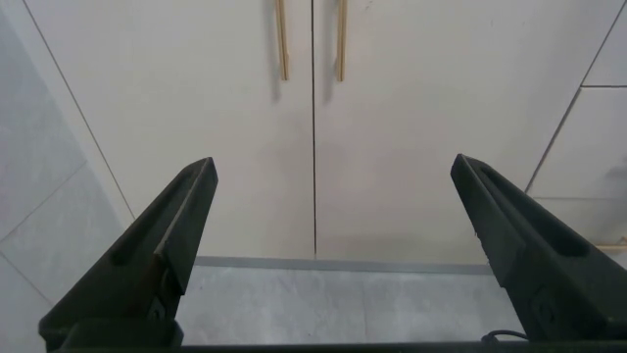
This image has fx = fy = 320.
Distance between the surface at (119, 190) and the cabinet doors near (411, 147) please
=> 57.4 cm
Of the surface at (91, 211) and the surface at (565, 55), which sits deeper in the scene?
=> the surface at (91, 211)
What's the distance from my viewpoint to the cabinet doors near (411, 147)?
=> 55.2 cm
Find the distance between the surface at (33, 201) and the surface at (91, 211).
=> 11.4 cm
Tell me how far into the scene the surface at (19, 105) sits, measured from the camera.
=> 47.1 cm
